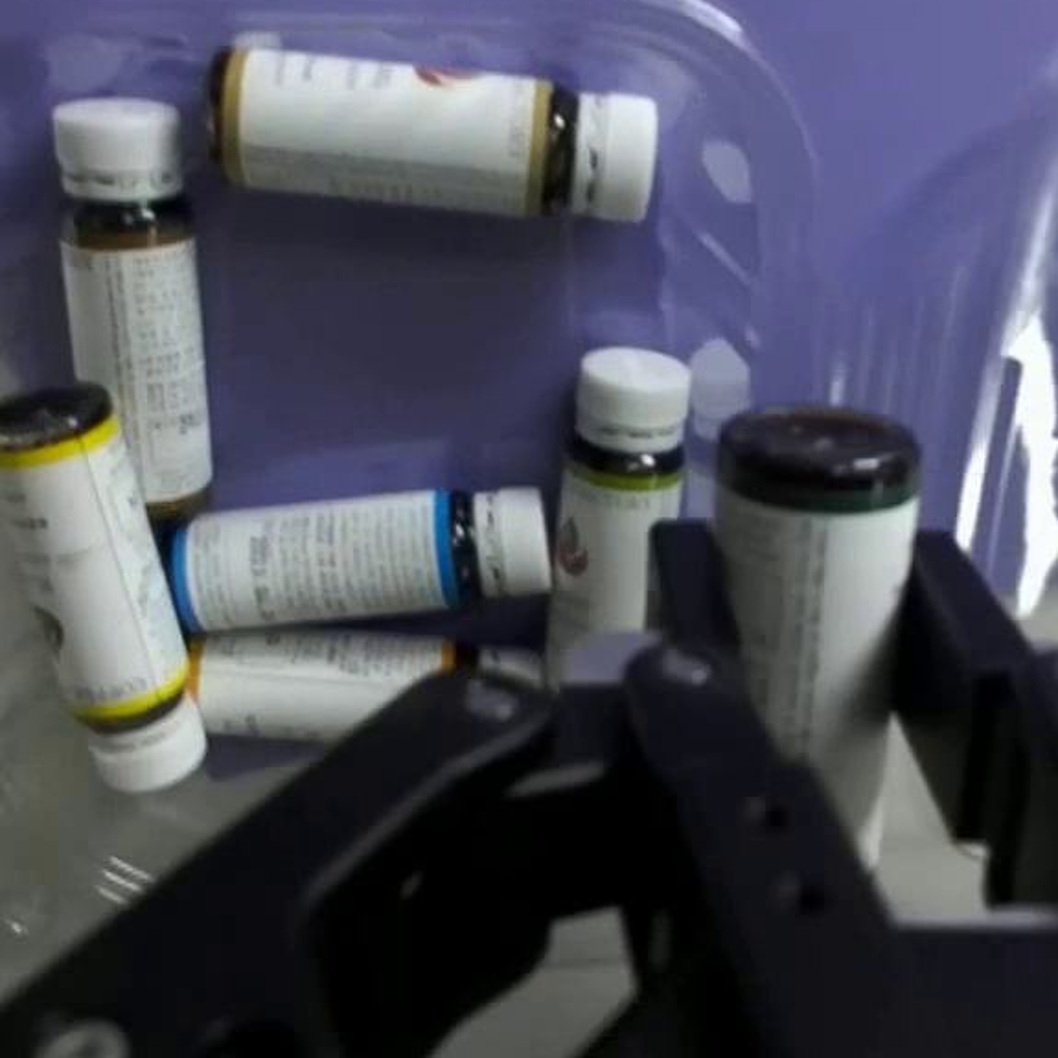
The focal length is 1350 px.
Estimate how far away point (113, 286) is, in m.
0.246
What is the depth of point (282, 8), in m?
0.244
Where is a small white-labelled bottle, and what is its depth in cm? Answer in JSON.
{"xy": [416, 552], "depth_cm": 26.7}
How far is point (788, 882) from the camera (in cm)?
9.1
